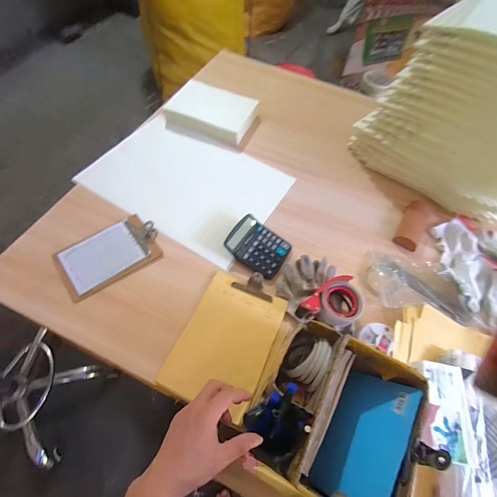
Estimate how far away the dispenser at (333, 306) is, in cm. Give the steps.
Opposite edges: (296, 308), (362, 308)
Real size ≈ 14.1 cm
Size in pixels = 362 − 296 = 66 px
Focal length ≈ 290 px
Distance = focal length × real size / size in pixels = 290 × 14.1 / 66 = 62.0 cm
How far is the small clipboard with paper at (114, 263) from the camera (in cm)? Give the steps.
Opposite edges: (62, 279), (157, 231)
Real size ≈ 25.3 cm
Size in pixels = √((157 − 62)² + (279 − 231)²) = 106 px
Distance = focal length × real size / size in pixels = 290 × 25.3 / 106 = 69.2 cm
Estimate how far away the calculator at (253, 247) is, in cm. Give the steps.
Opposite edges: (231, 230), (281, 267)
Real size ≈ 15.3 cm
Size in pixels = √((281 − 231)² + (267 − 230)²) = 62 px
Distance = focal length × real size / size in pixels = 290 × 15.3 / 62 = 71.6 cm
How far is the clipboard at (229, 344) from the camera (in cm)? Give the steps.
Opposite edges: (234, 278), (179, 397)
Real size ≈ 27.4 cm
Size in pixels = √((234 − 179)² + (397 − 278)²) = 131 px
Distance = focal length × real size / size in pixels = 290 × 27.4 / 131 = 60.7 cm
